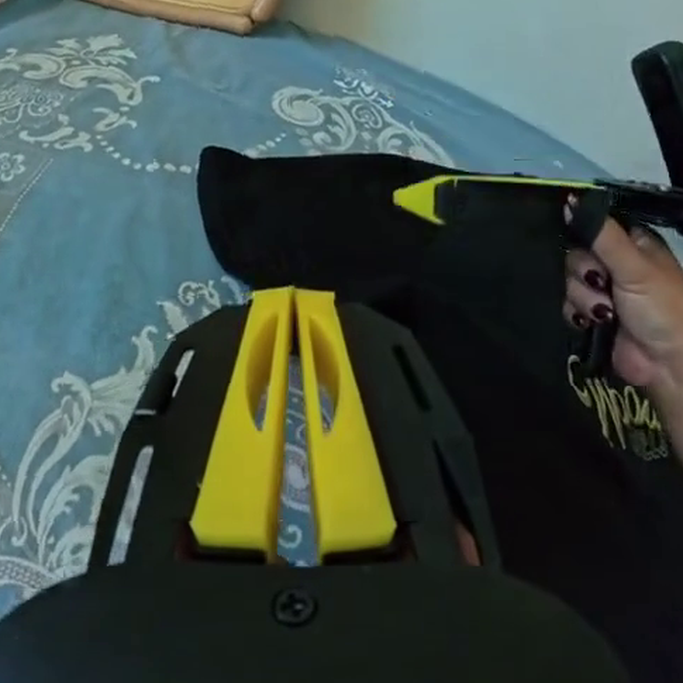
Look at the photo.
Q: Camera distance of the spot at 113,296, in centimetres? Just the number.
A: 24.9
Q: Which of these is closer to the viewer: the spot at 7,28 or the spot at 109,6?
A: spot at 7,28
Q: Order the spot at 96,171 and the spot at 390,76 by distance to the camera: which is closest?
A: spot at 96,171
Q: In terms of distance from the camera, does the spot at 158,190 exceed the spot at 252,14?
A: No
